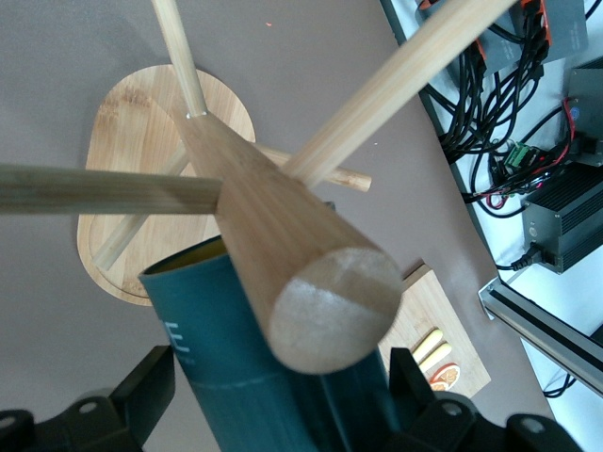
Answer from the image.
<question>If I'm looking through this camera, how far away is the point at (284, 187) (mm)? Roughly is fine. Say it as you would aloud.</question>
<answer>Seventy-nine millimetres.</answer>
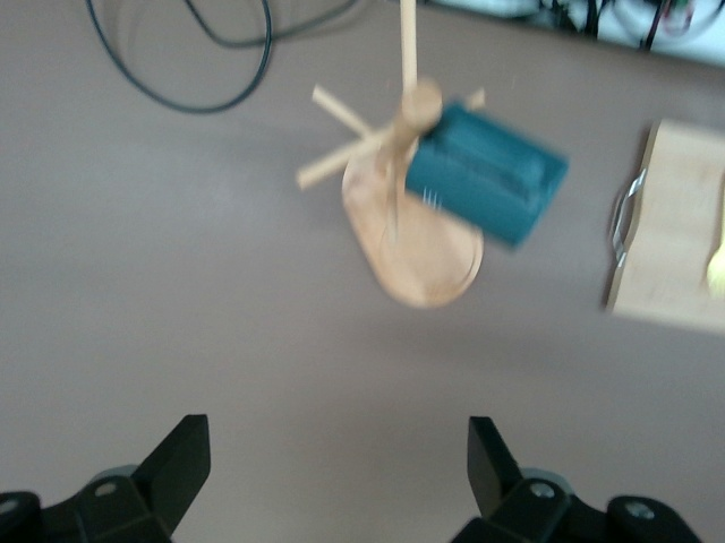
<question>If I'm looking through this camera, how far away is the tree seen at (423, 257) (mm)? Roughly is fine. Say it as you would aloud.</question>
<answer>Five hundred forty-six millimetres.</answer>
